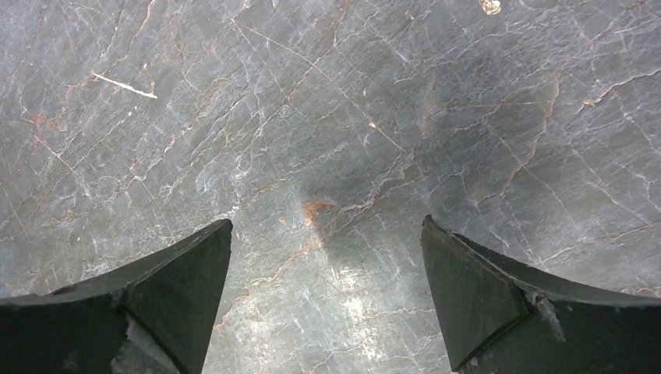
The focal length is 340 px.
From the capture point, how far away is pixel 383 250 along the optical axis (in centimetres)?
16.9

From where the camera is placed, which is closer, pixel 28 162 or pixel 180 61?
pixel 180 61

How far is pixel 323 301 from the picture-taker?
0.603 feet

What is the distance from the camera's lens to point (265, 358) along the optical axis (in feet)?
0.661

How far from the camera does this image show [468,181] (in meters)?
0.151

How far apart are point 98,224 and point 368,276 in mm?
211

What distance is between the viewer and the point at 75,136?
0.839ft

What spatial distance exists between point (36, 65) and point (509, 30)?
339mm

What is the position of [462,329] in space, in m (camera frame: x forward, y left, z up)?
(0.103, -0.041, -0.044)

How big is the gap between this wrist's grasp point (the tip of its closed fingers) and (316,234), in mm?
34

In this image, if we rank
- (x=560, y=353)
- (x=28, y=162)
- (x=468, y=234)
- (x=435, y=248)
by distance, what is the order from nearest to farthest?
(x=560, y=353) < (x=435, y=248) < (x=468, y=234) < (x=28, y=162)

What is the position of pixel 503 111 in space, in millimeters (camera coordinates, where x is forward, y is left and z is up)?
(144, -75, 33)

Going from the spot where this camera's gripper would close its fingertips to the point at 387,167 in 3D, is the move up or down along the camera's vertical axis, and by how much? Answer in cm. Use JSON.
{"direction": "up", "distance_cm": 2.7}

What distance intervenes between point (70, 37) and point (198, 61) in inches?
5.02

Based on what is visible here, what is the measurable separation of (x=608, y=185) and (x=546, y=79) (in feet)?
0.159

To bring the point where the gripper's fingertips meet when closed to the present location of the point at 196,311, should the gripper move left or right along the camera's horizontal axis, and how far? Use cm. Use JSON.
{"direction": "left", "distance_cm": 4.1}

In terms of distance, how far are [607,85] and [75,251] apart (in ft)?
1.154

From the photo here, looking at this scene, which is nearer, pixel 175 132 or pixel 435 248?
pixel 435 248

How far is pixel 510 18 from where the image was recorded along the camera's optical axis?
0.461 feet

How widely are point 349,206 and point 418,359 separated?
0.271 feet

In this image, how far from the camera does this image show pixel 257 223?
0.646 ft

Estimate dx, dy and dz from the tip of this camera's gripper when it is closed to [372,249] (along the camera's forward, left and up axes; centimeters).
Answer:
(2.1, -2.4, -1.4)

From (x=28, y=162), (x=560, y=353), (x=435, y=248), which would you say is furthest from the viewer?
(x=28, y=162)

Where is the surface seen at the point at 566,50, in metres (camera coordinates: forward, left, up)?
(0.134, -0.095, 0.055)

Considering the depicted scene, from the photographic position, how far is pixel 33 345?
0.173ft

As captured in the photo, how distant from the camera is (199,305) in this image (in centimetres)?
11.1

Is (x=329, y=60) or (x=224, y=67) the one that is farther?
(x=224, y=67)
